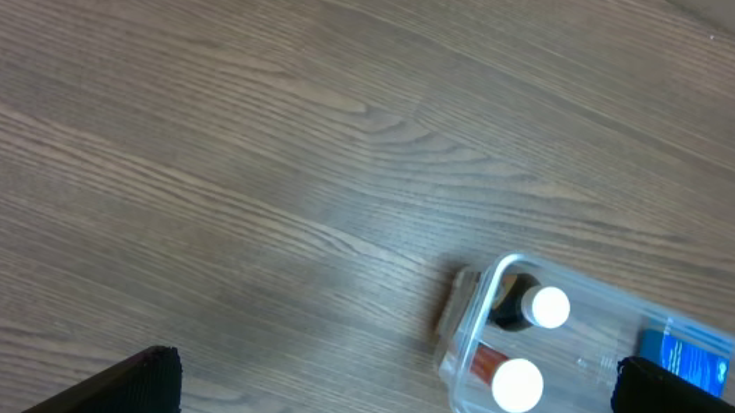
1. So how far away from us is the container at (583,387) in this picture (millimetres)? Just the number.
436
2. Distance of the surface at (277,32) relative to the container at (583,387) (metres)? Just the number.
0.457
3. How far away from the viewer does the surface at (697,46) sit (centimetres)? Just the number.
49.7
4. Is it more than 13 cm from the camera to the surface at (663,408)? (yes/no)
No.
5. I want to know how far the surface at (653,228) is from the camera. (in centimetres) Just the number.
46.5
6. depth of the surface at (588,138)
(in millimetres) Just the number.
466
